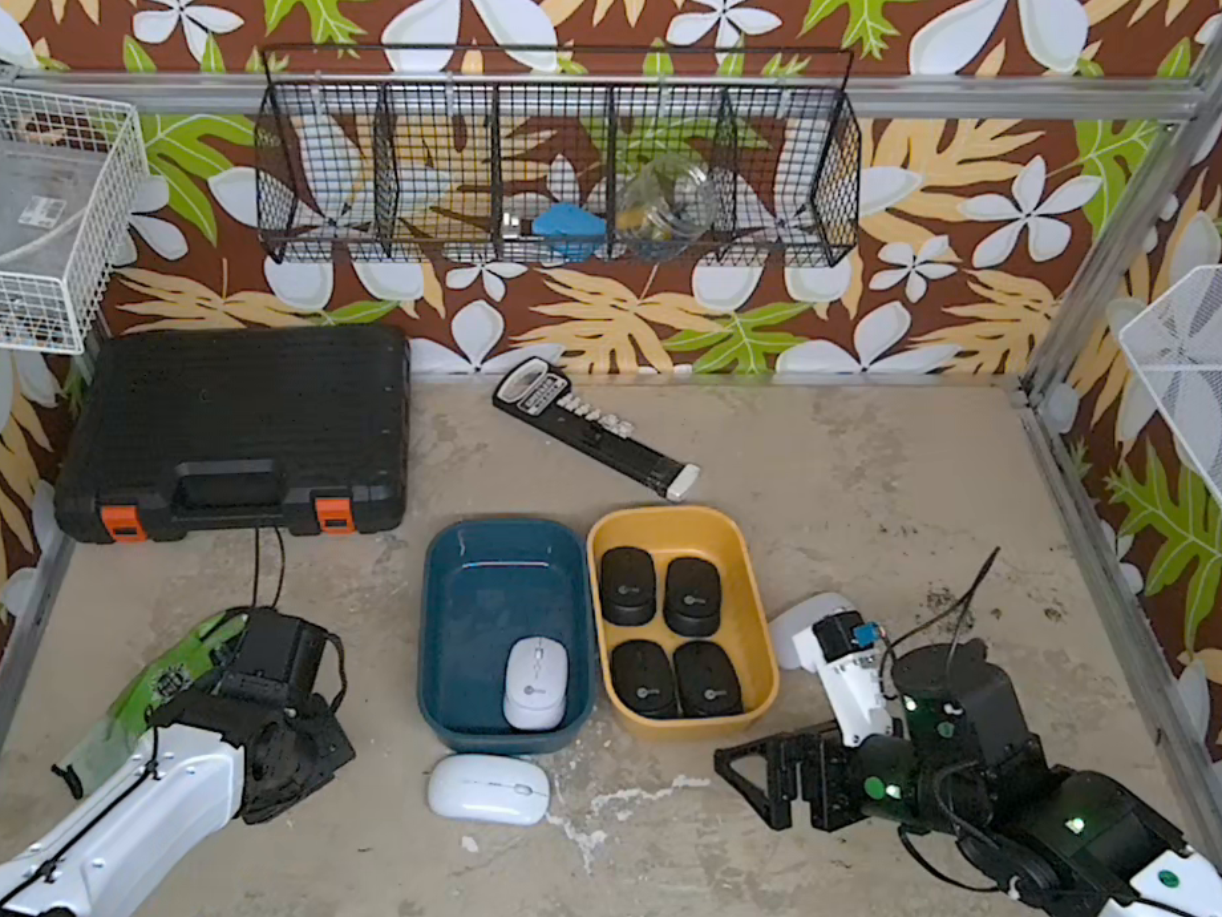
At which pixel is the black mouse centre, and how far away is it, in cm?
(694, 585), 101.5 cm
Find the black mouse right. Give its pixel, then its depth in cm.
(705, 686), 92.7 cm
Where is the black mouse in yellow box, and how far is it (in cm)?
(640, 670), 95.2 cm
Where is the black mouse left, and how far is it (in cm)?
(627, 577), 102.2 cm
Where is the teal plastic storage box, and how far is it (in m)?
(488, 585), 1.020 m
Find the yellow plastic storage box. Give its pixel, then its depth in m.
(720, 536), 1.011 m
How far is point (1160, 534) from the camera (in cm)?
104.4
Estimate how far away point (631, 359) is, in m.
1.248
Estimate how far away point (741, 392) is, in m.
1.225
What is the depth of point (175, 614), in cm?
101.9
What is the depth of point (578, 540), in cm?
99.6
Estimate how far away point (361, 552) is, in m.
1.064
